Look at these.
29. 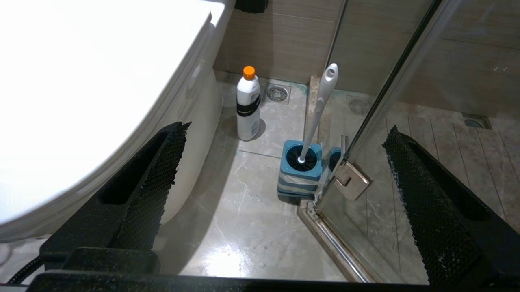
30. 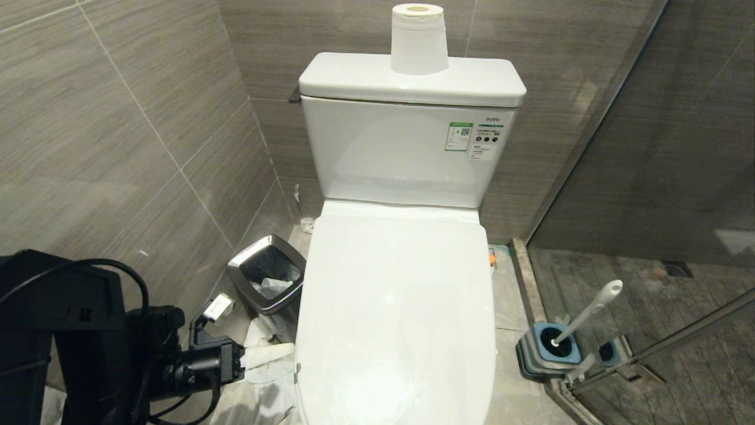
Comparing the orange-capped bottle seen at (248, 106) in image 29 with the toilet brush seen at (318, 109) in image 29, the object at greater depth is the orange-capped bottle.
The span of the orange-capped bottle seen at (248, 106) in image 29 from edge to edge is 7 centimetres.
